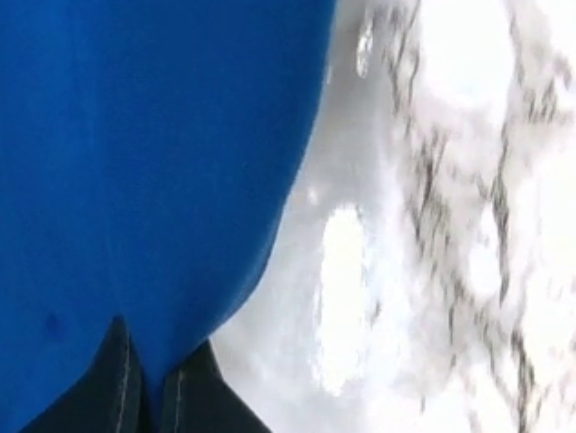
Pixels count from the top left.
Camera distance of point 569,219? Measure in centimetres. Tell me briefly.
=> Point 569,219 appears at a camera distance of 20.9 cm.
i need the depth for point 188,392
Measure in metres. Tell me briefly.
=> The camera is separated from point 188,392 by 0.100 m.
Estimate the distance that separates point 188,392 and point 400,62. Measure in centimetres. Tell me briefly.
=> The distance of point 188,392 from point 400,62 is about 12.5 cm.
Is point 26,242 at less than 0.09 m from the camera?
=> No
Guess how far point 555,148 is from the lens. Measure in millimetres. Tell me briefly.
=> In camera coordinates, point 555,148 has a depth of 207 mm.
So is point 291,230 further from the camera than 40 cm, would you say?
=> No
